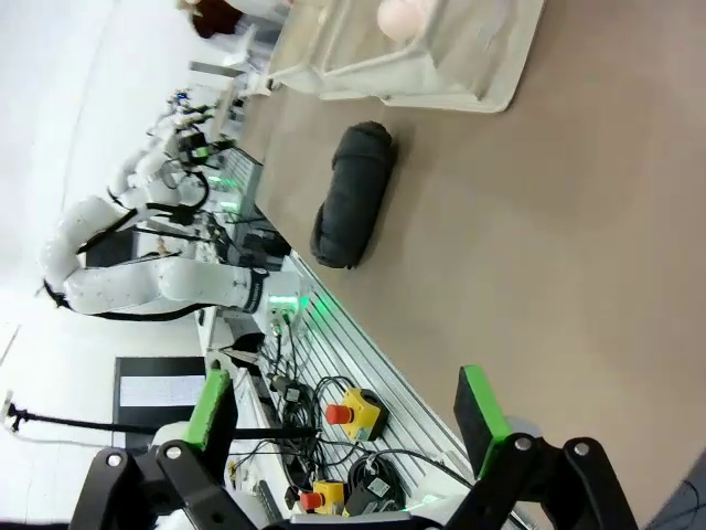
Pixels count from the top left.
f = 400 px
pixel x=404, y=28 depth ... 502 millimetres.
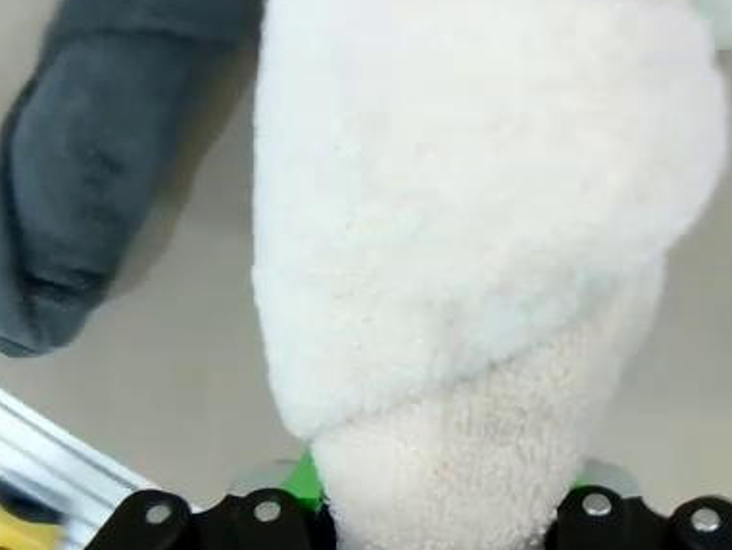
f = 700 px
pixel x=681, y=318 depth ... 351 millimetres.
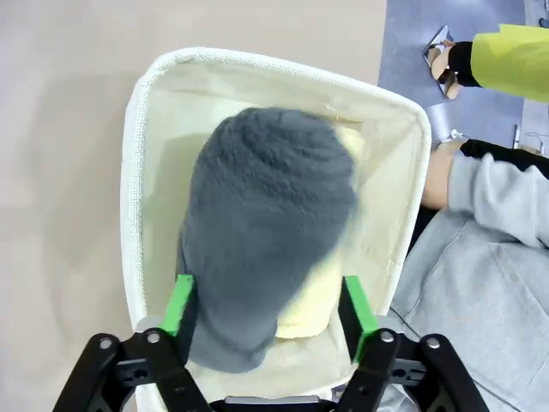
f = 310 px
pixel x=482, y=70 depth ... 1115 millimetres.
